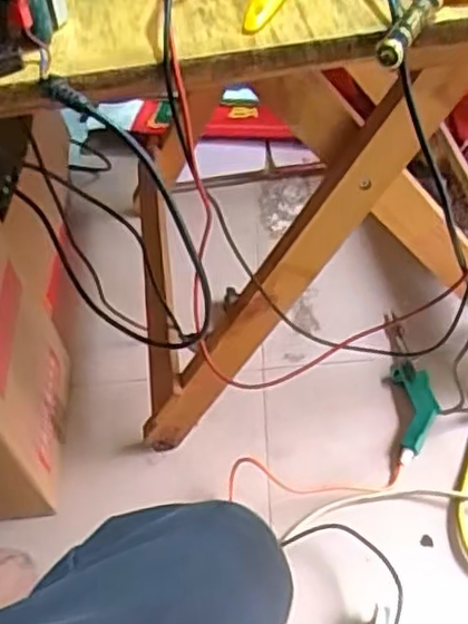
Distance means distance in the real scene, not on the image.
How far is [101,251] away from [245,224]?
0.243m

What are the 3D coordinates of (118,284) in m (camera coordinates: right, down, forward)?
(-0.189, -0.043, 1.257)

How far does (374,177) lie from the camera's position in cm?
63.4

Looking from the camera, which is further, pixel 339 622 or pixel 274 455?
pixel 274 455

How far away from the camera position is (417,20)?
418 mm

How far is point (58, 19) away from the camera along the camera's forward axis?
0.475m

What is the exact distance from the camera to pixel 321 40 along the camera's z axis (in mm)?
444

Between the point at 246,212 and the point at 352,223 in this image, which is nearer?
the point at 352,223

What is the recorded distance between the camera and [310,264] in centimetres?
70.3

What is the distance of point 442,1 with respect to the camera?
1.479ft

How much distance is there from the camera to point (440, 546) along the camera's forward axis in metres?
0.779

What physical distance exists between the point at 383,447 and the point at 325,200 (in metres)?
0.341

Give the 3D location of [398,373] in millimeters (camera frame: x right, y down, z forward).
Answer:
(207, 78, 915)

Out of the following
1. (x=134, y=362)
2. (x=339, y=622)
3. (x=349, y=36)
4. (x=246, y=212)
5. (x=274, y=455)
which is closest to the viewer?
(x=349, y=36)

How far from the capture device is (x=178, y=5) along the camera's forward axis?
484mm

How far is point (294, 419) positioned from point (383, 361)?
13.6 centimetres

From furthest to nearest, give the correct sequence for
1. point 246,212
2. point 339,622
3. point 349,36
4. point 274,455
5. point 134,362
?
point 246,212 > point 134,362 > point 274,455 > point 339,622 > point 349,36

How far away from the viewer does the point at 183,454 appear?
2.980ft

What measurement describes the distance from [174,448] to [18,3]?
0.582 metres

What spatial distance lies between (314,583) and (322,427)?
195 millimetres

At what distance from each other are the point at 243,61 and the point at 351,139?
0.675 ft

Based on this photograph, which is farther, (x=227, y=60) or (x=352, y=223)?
(x=352, y=223)

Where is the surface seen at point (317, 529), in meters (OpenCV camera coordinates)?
(0.091, 0.239, 0.792)
